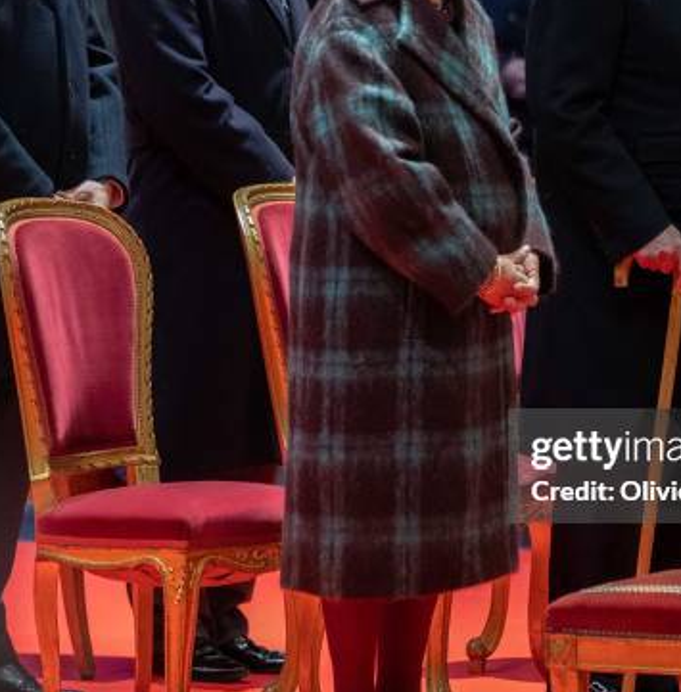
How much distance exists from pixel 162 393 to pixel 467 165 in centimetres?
234

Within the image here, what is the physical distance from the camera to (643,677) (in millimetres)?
10901

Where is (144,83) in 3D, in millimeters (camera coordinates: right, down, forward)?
(-365, -490, 11726)

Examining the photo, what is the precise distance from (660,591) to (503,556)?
52 cm

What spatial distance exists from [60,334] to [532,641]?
116 cm

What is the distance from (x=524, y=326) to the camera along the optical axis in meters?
12.2

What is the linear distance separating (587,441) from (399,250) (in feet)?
5.60

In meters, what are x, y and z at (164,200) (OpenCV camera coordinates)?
(-0.33, -0.28, 11.92)

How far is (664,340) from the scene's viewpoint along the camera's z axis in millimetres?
10901

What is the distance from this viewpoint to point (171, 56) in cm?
1165

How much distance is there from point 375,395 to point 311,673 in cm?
125

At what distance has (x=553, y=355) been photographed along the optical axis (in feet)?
36.1

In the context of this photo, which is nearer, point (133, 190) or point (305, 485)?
point (305, 485)

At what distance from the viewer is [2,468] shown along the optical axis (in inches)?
447

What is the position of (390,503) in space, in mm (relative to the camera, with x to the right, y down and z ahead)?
(76, 238, 9535)

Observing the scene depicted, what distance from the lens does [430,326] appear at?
9.55 m

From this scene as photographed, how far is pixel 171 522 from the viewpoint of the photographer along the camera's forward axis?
398 inches

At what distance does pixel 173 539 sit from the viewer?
1012 centimetres

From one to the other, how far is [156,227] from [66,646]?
39.5 inches

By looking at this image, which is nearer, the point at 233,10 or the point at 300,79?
the point at 300,79

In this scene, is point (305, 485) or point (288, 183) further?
point (288, 183)
